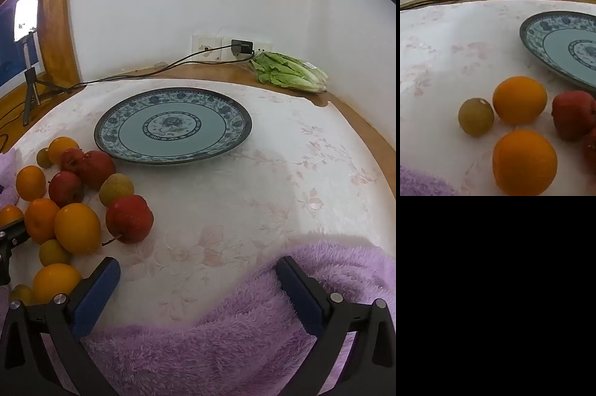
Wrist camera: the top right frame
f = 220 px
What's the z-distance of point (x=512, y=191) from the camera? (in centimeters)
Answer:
9.6 centimeters
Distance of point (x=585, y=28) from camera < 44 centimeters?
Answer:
yes
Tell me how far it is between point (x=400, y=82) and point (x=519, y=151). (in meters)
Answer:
0.143 meters
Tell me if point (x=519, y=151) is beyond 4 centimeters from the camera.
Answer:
yes
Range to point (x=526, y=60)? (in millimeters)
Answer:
209 millimeters
